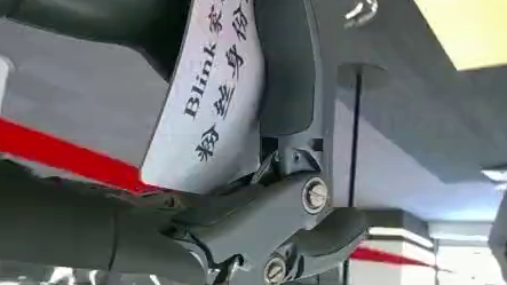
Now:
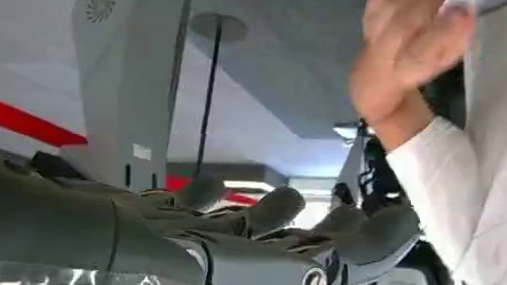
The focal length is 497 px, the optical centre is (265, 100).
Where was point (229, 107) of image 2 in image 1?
[371, 156]
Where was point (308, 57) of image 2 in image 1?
[456, 100]
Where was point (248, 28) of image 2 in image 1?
[390, 74]
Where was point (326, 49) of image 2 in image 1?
[477, 90]
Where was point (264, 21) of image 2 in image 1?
[408, 66]
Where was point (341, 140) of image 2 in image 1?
[491, 183]
